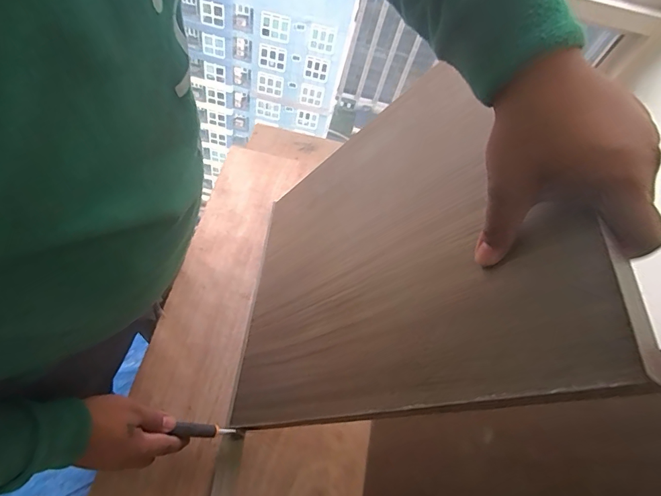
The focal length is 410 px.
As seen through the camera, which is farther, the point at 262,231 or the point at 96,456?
the point at 262,231

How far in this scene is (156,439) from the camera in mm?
438

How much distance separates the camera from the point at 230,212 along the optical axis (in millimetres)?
708

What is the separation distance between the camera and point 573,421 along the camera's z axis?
1.097 ft

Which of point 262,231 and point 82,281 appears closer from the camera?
point 82,281

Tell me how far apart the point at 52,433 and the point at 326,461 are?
1.099ft

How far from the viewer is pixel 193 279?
2.081 ft

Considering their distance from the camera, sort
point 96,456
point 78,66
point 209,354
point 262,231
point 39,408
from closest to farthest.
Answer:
point 78,66
point 39,408
point 96,456
point 209,354
point 262,231

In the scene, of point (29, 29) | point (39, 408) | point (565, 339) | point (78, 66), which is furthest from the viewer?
point (39, 408)

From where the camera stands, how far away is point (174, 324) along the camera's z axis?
581mm

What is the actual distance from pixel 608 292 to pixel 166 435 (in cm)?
44.2

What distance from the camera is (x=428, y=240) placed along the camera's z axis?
0.405 metres

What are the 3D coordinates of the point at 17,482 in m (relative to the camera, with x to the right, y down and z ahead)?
(-0.271, 0.203, 0.330)

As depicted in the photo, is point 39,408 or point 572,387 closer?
point 572,387

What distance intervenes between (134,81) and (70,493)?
3.677 ft

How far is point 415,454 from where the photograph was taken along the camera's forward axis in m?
0.486

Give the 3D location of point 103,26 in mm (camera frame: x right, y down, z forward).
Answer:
(-98, -95, 168)

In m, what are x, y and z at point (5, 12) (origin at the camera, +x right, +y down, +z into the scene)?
(-0.118, -0.085, 0.138)

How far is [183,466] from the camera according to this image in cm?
50.0

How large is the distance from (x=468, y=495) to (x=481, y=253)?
246mm

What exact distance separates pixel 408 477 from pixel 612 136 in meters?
0.407

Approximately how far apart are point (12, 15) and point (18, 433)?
336mm

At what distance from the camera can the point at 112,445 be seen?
39.9 centimetres
